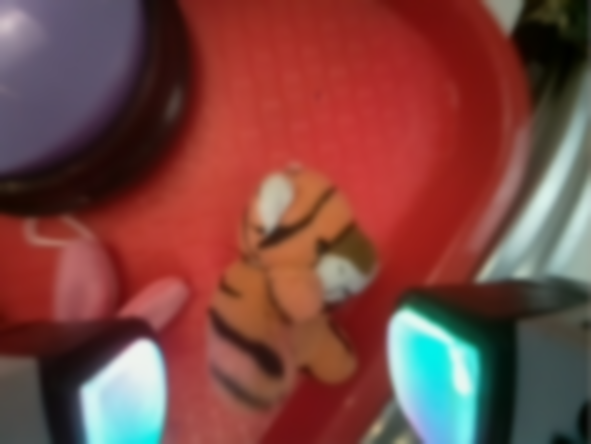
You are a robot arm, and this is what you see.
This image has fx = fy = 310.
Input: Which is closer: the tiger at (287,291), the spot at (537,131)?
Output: In the comparison between the tiger at (287,291) and the spot at (537,131), the closer to the camera is the tiger at (287,291).
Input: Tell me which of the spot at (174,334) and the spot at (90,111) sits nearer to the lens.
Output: Of the spot at (174,334) and the spot at (90,111), the one in front from the camera's view is the spot at (90,111).
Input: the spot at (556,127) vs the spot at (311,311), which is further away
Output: Measured from the camera, the farther of the spot at (556,127) and the spot at (311,311) is the spot at (556,127).
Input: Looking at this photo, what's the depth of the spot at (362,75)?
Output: In this image, the depth of the spot at (362,75) is roughly 10 centimeters.
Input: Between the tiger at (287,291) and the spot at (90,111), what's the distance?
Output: The tiger at (287,291) and the spot at (90,111) are 6 centimeters apart.
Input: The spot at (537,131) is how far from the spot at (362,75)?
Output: The straight-line distance between the spot at (362,75) and the spot at (537,131) is 7 centimeters.
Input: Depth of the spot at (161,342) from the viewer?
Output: Measured from the camera, the spot at (161,342) is 10 centimeters away.
